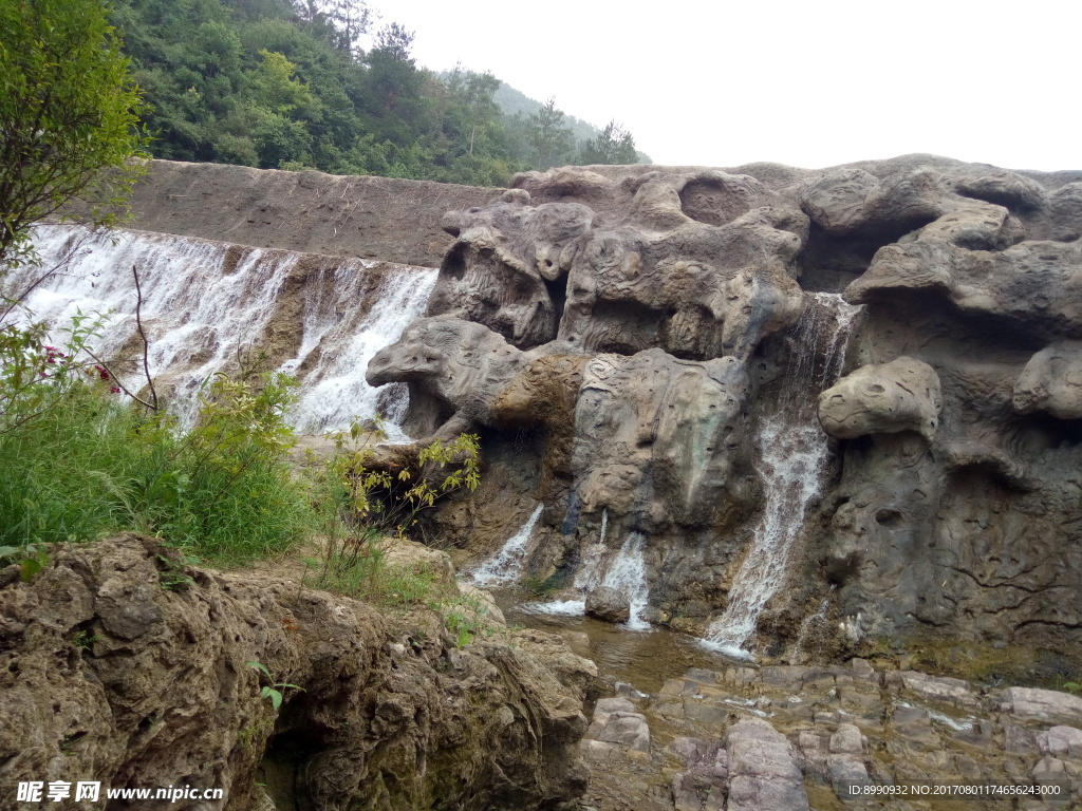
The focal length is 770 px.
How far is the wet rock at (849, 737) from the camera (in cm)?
586.3
